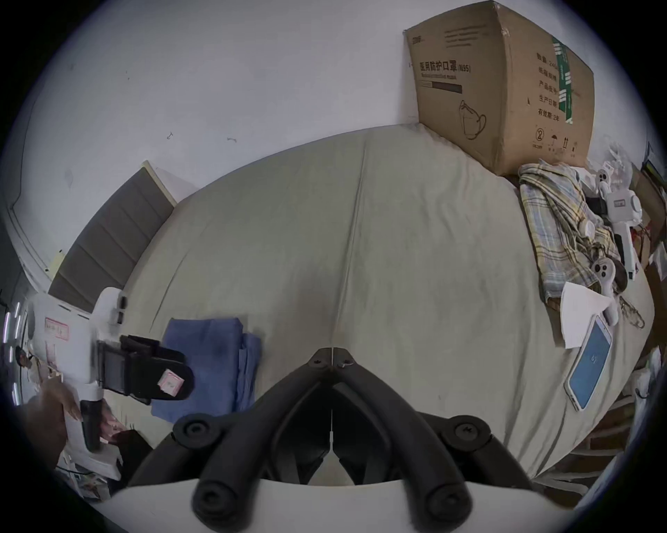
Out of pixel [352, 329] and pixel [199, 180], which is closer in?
pixel [352, 329]
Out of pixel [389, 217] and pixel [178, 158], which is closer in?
pixel [389, 217]
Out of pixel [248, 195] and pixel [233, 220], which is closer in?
pixel [233, 220]
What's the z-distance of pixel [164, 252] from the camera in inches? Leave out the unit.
22.3
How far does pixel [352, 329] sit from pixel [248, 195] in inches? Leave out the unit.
22.1
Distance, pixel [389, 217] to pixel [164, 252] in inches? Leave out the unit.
30.6
